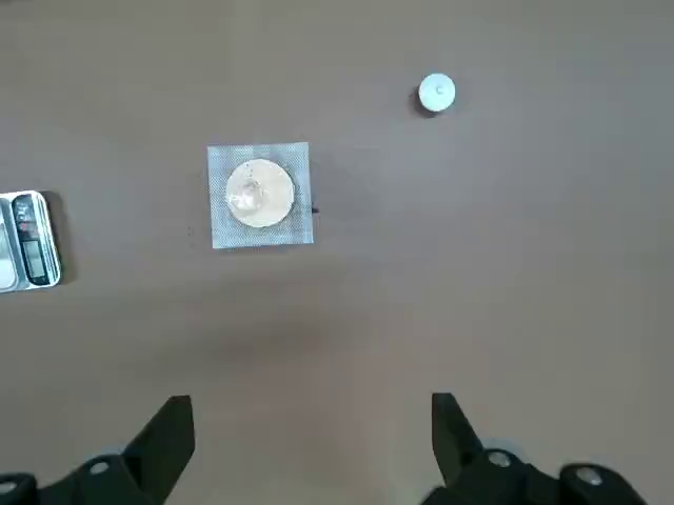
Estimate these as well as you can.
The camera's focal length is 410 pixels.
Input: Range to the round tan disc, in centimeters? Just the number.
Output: 49.8
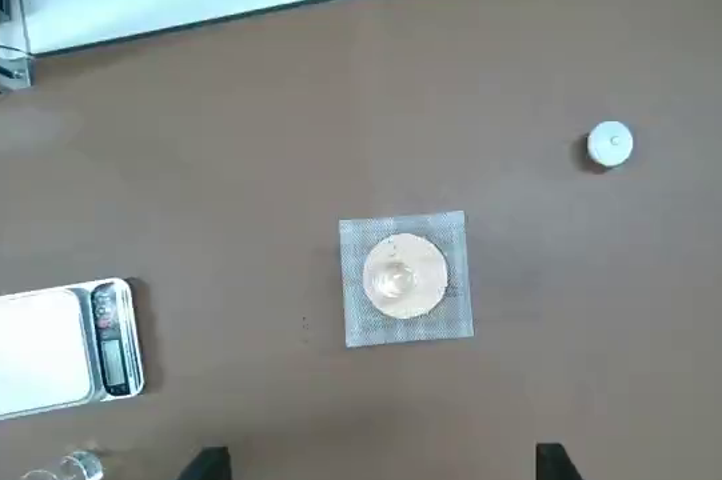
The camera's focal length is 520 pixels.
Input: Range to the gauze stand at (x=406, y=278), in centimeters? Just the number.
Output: 50.5
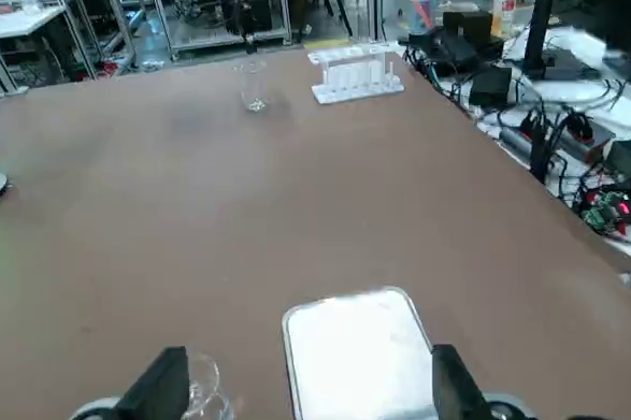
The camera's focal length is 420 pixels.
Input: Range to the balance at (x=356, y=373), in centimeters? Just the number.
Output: 39.5
